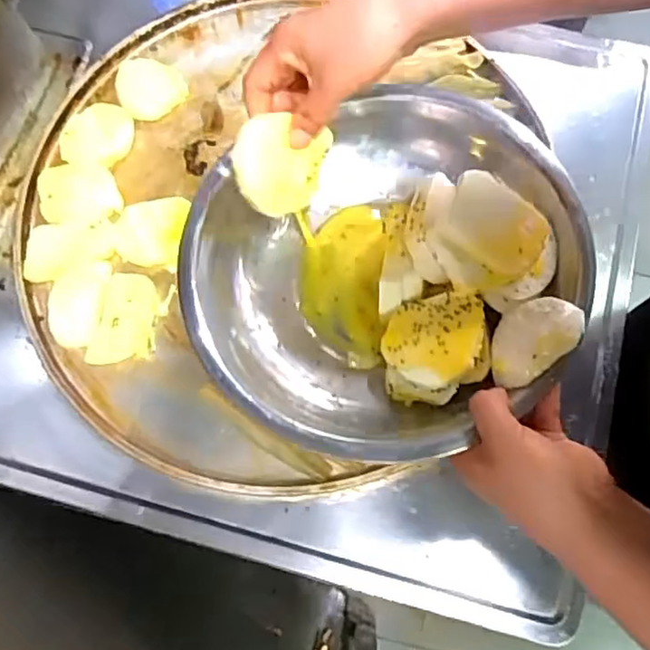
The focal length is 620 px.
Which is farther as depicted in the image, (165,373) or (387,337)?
(165,373)

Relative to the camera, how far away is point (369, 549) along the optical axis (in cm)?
56.8

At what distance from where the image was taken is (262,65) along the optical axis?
38.5 centimetres

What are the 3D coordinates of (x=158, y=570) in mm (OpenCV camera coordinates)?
(-179, 266, 728)

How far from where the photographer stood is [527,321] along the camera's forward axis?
15.72 inches

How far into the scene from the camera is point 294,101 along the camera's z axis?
42.6cm

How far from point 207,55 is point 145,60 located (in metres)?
0.064

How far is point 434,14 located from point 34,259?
0.449 m

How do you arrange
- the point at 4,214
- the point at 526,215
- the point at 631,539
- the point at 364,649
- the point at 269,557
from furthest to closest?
the point at 364,649 > the point at 4,214 > the point at 269,557 > the point at 526,215 > the point at 631,539

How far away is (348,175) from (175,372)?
0.247m

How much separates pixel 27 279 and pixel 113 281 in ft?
0.285

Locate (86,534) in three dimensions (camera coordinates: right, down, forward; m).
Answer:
(-0.257, 0.225, 0.729)

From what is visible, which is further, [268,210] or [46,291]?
[46,291]

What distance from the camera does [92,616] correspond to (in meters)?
0.665

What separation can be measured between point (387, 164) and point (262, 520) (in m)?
0.333

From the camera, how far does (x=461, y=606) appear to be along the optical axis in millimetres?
553

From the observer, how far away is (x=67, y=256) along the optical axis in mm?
613

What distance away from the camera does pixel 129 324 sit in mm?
590

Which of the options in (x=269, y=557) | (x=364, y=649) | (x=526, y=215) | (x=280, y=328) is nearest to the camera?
(x=526, y=215)

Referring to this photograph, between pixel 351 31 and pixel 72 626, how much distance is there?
605 mm

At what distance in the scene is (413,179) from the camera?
49.6 centimetres

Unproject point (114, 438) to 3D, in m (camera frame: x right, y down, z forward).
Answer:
(-0.181, 0.097, 0.570)

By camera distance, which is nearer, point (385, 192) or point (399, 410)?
point (399, 410)
